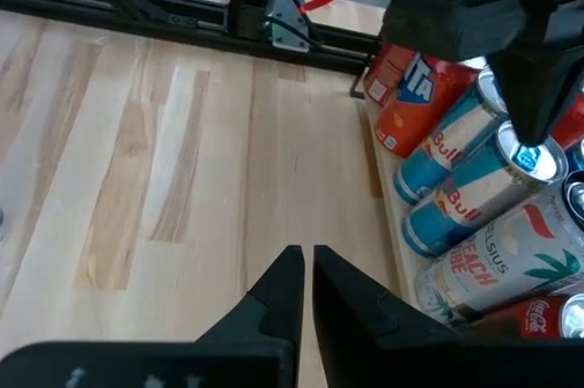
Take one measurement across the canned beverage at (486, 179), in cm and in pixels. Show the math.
True span ≈ 13.7 cm
Endpoints: (403, 231), (551, 139)
Span in the image = √((551 - 403)² + (231 - 139)²) = 174 px
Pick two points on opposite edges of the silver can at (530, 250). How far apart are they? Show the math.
True span ≈ 5.5 cm
Endpoints: (515, 205), (545, 293)
Span in the image = √((545 - 515)² + (293 - 205)²) = 93 px
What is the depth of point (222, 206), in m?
0.381
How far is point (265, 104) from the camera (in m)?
0.466
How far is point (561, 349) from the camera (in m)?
0.035
